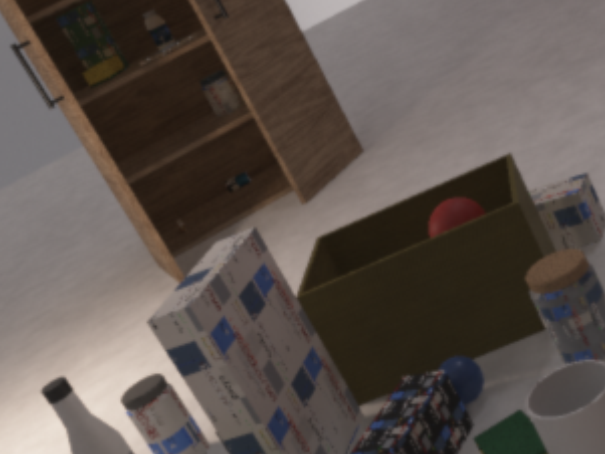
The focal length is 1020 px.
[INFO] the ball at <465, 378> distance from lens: 4 feet
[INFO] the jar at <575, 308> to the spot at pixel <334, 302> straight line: 1 foot
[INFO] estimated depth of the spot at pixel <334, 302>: 4 feet
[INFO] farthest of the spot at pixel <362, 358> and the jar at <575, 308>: The spot at pixel <362, 358>
